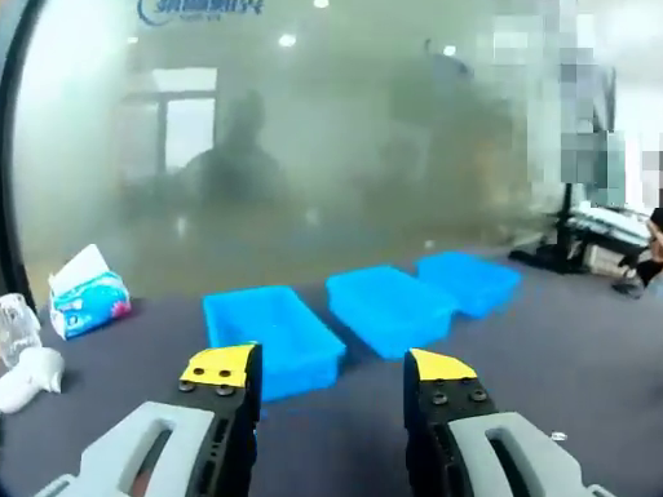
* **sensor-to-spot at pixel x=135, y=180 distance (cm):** 35.2
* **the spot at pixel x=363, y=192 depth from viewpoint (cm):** 55.0
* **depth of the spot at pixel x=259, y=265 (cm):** 49.4
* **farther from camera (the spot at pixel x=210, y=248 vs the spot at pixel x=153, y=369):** spot at pixel x=210, y=248
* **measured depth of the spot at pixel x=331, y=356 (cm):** 24.5
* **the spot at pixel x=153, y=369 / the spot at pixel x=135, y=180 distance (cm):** 29.3
